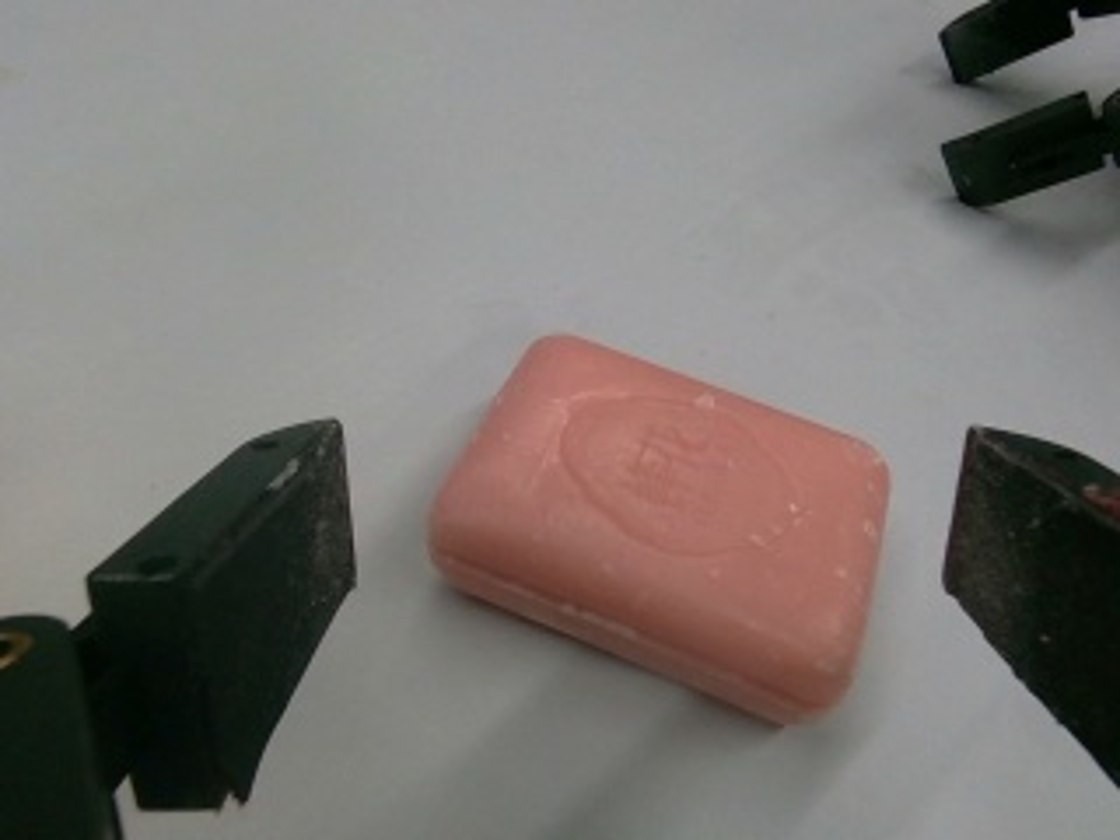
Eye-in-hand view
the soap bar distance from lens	13.1 centimeters.
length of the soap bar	7.5 centimeters.
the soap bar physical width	5.3 centimeters.
